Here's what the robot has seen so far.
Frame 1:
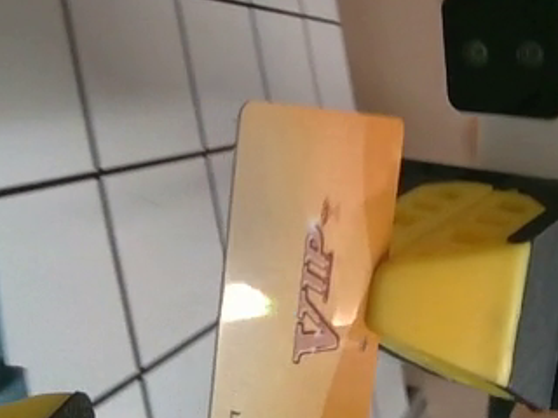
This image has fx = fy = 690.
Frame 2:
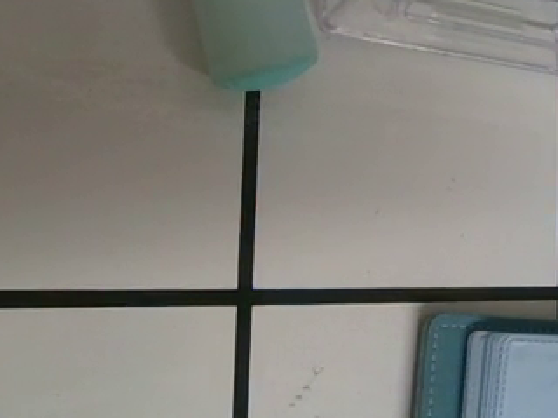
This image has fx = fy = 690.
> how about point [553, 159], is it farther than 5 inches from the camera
yes
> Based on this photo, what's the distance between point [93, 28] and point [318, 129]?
approx. 2 inches
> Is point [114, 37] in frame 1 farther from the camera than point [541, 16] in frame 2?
yes
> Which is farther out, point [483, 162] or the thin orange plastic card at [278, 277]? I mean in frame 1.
point [483, 162]
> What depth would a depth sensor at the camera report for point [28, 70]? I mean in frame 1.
approx. 12 inches
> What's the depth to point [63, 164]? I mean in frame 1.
approx. 12 inches
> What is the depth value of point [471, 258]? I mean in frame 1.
approx. 6 inches
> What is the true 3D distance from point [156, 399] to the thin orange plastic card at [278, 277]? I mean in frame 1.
approx. 10 inches
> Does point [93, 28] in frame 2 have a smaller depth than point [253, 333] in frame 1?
no
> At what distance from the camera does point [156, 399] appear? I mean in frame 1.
approx. 14 inches
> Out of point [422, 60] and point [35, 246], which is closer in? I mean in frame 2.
point [35, 246]
